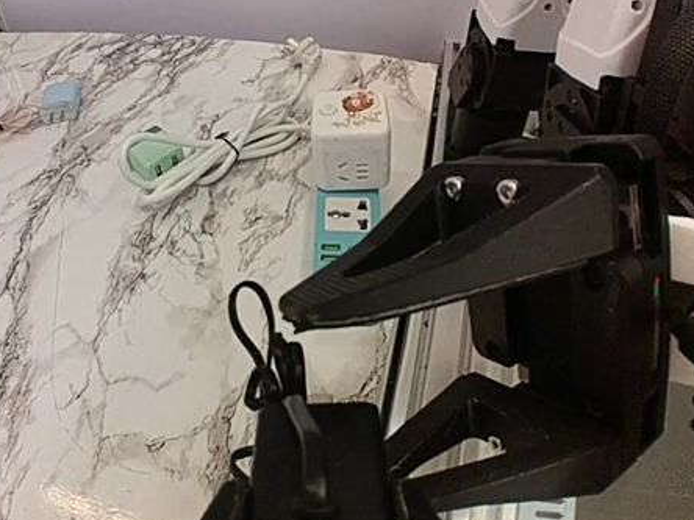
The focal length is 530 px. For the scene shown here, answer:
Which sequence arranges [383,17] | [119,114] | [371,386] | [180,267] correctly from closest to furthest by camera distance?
[371,386], [180,267], [119,114], [383,17]

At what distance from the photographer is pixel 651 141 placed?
0.416 feet

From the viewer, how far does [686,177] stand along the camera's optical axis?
0.552ft

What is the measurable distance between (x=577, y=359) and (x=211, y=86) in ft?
1.647

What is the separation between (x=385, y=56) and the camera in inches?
23.15

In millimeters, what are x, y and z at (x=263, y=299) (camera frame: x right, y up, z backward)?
(-59, -28, -370)

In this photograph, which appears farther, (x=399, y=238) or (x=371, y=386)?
(x=371, y=386)

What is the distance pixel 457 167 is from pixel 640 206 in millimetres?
53

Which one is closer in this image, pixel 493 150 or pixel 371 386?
pixel 493 150

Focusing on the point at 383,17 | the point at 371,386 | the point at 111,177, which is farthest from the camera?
the point at 383,17

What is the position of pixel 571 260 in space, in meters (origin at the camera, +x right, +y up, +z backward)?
(0.053, 0.000, -0.117)

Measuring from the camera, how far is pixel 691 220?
0.430 feet

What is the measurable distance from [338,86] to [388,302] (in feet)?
1.570

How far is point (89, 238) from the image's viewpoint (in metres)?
0.408

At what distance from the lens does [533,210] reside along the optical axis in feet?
0.373

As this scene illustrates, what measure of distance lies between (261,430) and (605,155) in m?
0.109

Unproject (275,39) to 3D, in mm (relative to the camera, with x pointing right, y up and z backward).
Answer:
(-92, 290, -651)

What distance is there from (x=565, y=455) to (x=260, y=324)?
264 millimetres

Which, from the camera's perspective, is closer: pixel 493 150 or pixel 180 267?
pixel 493 150

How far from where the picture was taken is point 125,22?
665 mm

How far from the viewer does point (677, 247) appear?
0.438 ft

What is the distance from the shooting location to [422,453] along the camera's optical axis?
156 millimetres

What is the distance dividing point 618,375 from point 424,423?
63mm
